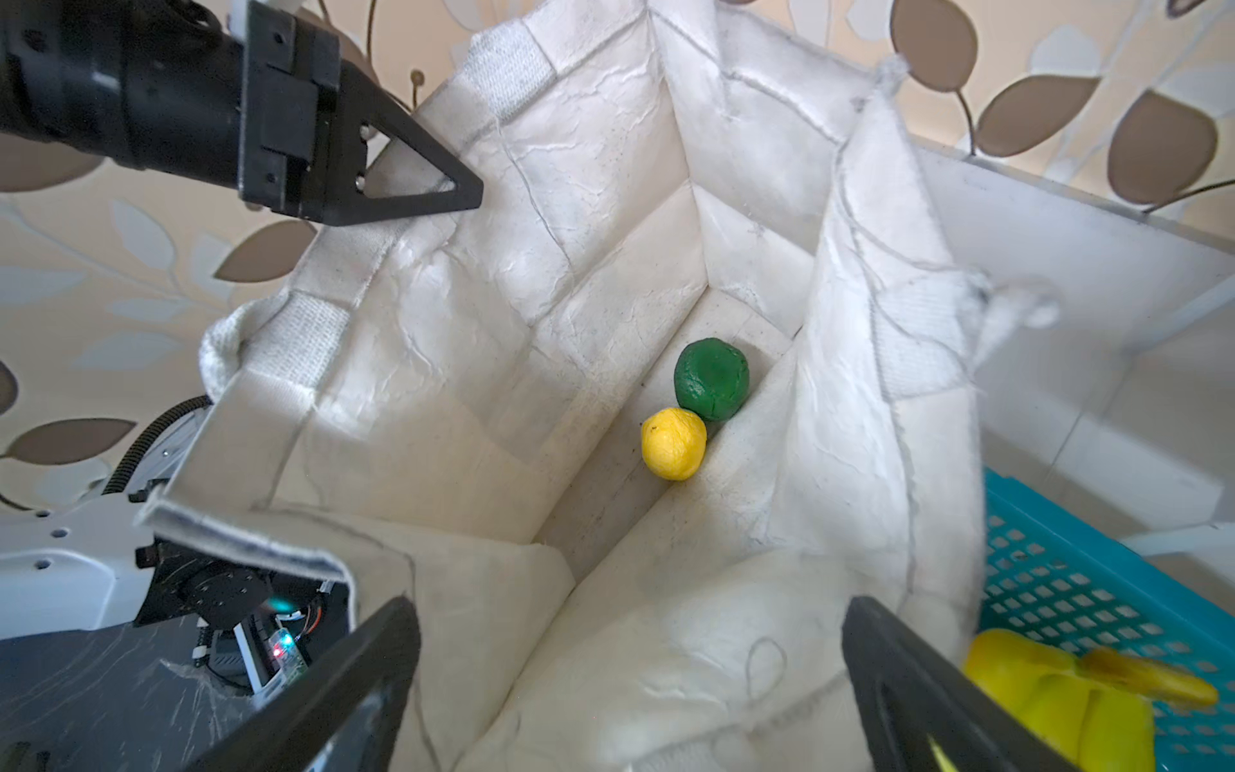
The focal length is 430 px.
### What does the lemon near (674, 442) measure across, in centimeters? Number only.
5.2

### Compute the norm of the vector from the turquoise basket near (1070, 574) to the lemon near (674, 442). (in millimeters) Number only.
237

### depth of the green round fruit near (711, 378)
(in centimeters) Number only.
35.8

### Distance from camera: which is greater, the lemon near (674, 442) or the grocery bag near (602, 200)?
lemon

